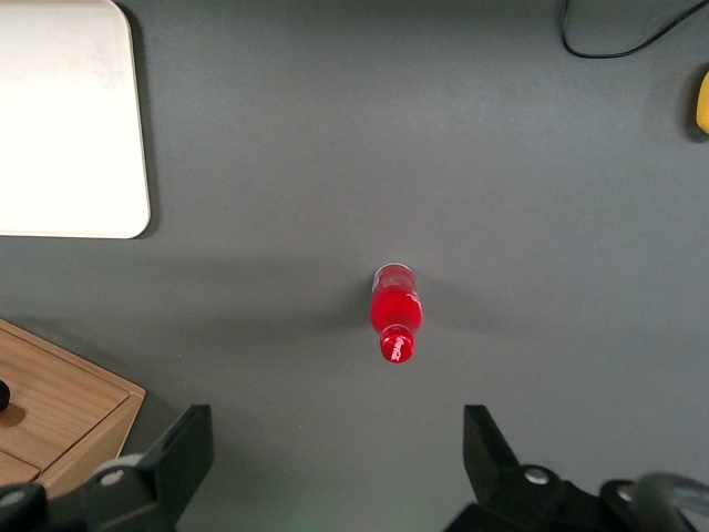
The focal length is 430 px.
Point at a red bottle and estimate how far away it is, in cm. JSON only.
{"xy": [394, 313], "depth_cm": 39.1}
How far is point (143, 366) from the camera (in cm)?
58.3
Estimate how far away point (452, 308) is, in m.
0.54
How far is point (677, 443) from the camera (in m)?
0.57
